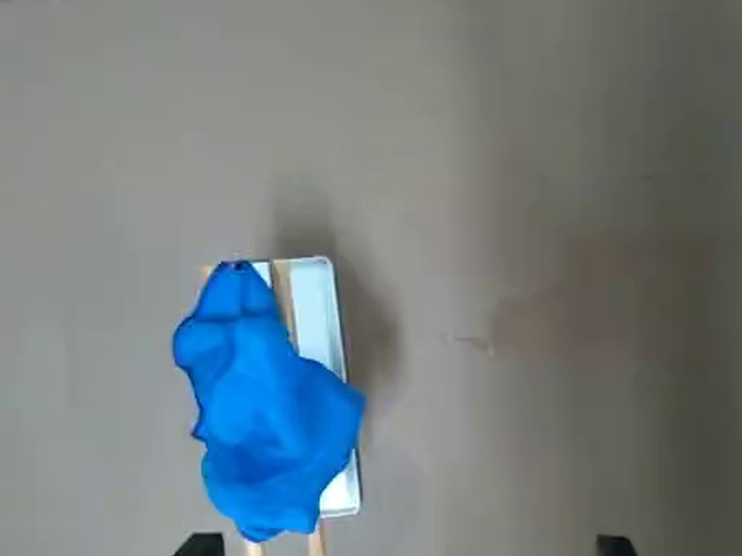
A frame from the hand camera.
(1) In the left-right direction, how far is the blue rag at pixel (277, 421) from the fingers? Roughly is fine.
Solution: 4 in left
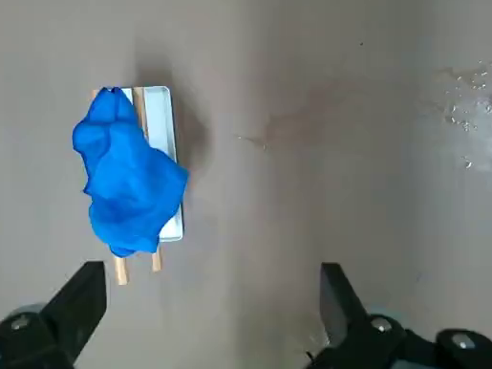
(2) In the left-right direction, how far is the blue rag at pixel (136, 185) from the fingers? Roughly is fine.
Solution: 4 in left
